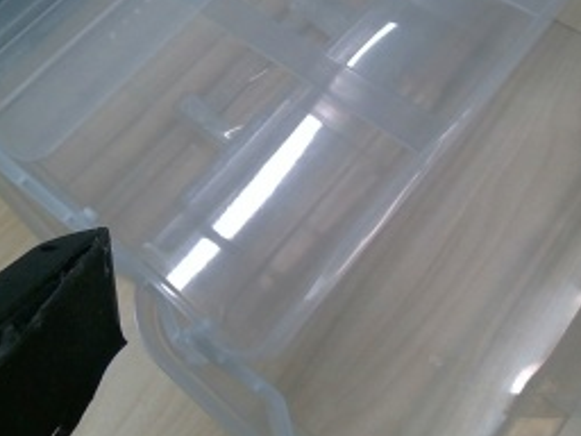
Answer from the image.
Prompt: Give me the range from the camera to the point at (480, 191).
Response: I'd estimate 29.2 centimeters.

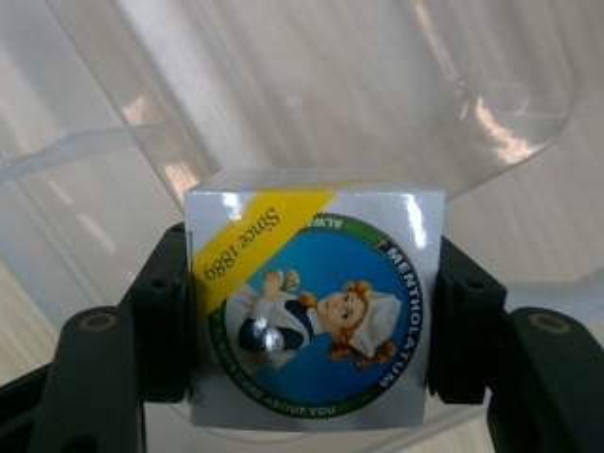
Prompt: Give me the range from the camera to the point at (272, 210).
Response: I'd estimate 7.6 centimeters.

